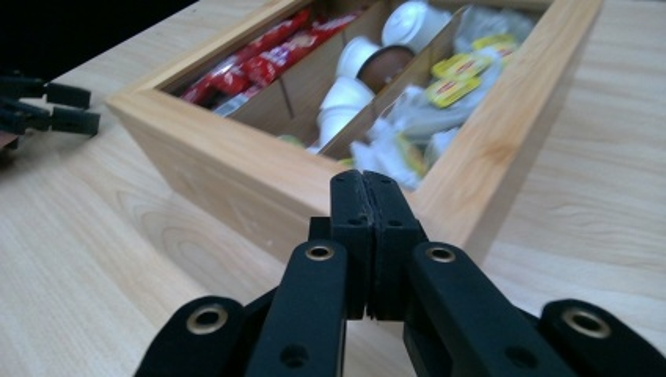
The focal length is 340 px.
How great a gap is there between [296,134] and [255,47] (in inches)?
2.80

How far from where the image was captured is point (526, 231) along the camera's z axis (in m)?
0.202

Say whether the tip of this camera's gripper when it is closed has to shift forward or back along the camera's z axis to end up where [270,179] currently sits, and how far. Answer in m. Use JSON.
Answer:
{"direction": "forward", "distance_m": 0.028}

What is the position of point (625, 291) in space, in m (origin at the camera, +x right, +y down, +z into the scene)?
(0.148, 0.052, 0.171)

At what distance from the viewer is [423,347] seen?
0.070 m

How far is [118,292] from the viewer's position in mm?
223

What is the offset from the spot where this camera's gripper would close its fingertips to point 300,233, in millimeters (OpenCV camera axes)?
(-23, 14, 43)

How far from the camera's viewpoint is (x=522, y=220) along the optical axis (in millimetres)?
207

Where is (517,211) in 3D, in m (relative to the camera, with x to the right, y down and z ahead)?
(0.115, 0.014, 0.212)

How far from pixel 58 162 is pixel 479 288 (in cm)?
41.2

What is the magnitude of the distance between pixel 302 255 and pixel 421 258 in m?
0.025

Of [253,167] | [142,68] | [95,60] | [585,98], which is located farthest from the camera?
[95,60]

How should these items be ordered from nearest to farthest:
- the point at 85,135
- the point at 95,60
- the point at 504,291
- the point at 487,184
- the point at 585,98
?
1. the point at 487,184
2. the point at 504,291
3. the point at 585,98
4. the point at 85,135
5. the point at 95,60

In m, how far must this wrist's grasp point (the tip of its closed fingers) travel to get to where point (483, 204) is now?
0.042

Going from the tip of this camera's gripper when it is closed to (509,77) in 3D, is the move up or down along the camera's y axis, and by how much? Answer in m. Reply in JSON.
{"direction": "up", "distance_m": 0.059}

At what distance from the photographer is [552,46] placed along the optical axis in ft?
0.565

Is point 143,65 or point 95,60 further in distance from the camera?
point 95,60

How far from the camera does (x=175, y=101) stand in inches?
7.65

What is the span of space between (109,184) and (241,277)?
6.96 inches

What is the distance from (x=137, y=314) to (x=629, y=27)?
480 mm

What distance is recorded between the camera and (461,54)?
0.234 meters

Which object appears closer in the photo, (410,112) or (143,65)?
(410,112)

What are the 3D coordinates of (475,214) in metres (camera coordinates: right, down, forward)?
(0.047, 0.009, 0.113)

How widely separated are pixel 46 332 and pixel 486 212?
10.42 inches

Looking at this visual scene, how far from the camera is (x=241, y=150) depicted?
0.512ft

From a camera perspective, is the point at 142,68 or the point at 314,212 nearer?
the point at 314,212

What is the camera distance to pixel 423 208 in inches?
4.66
